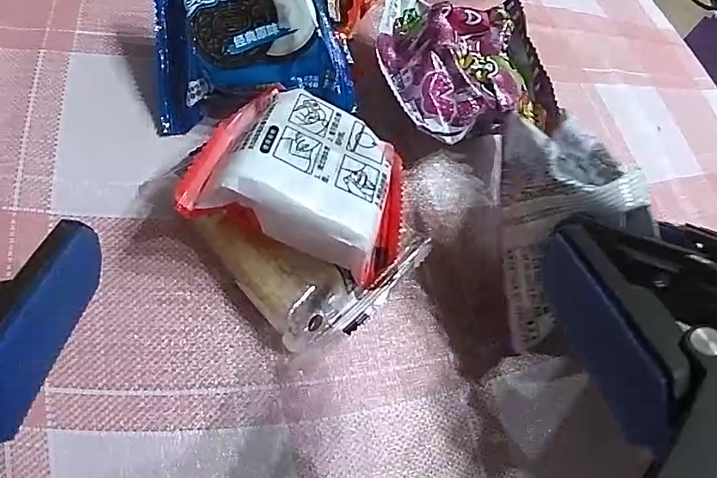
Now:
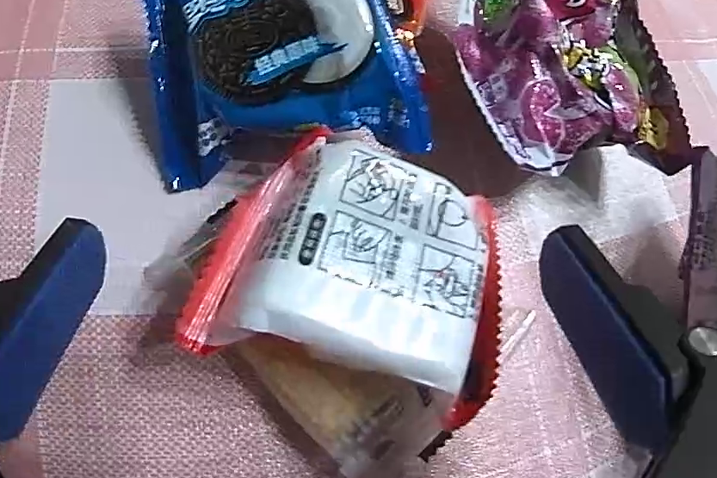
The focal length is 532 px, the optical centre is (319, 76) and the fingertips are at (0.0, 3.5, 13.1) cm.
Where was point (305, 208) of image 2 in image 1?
[265, 122]
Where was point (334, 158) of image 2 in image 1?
[285, 98]
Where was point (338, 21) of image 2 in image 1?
[293, 13]
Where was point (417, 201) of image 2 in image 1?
[341, 130]
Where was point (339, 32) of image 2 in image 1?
[293, 21]
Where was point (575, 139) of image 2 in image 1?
[465, 115]
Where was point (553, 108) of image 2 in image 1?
[447, 92]
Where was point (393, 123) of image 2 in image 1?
[327, 88]
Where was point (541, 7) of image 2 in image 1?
[443, 21]
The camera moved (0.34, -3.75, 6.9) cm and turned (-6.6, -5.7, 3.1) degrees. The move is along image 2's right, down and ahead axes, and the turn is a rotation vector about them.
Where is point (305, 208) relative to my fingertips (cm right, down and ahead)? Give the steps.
Same point in image 1: (265, 122)
Lens distortion: small
Without the rotation = (265, 122) rotated by (6.6, 5.7, -3.1) degrees = (319, 62)
Parallax in y = 62 − 208 = -146 px
Pixels from centre = 62 − 76 = -14 px
Depth = (focal length × move down − pixels from centre × move ahead) / parallax = (532 × (-3.75) − (-14) × 6.9) / (-146) = (-1995 − (-96.6)) / (-146) = -1898.4 / (-146) = 13.0 cm
Right of the camera = (x − centre x) × depth / focal length = (305 − 319) × 13.0 / 532 = -0.3 cm
Down from the camera = (y − centre y) × depth / focal length = (208 − 76) × 13.0 / 532 = 3.2 cm
From the fingertips = (right, down, depth) − fingertips = (-0.3, 3.2, 13.0) − (0.0, 3.5, 13.1) = (-0.3, -0.3, -0.1) cm
Between the fingers? yes
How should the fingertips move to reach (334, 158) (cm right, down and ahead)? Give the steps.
Same point in image 1: (285, 98)
Lens distortion: small
Without the rotation = (285, 98) rotated by (6.6, 5.7, -3.1) degrees = (338, 37)
Parallax in y = 37 − 158 = -121 px
Pixels from centre = 37 − 76 = -39 px
Depth = (focal length × move down − pixels from centre × move ahead) / parallax = (532 × (-3.75) − (-39) × 6.9) / (-121) = (-1995 − (-269.1)) / (-121) = -1725.9 / (-121) = 14.3 cm
Right of the camera = (x − centre x) × depth / focal length = (334 − 319) × 14.3 / 532 = 0.4 cm
Down from the camera = (y − centre y) × depth / focal length = (158 − 76) × 14.3 / 532 = 2.2 cm
From the fingertips = (right, down, depth) − fingertips = (0.4, 2.2, 14.3) − (0.0, 3.5, 13.1) = (0.4, -1.3, 1.2) cm
Between the fingers? no
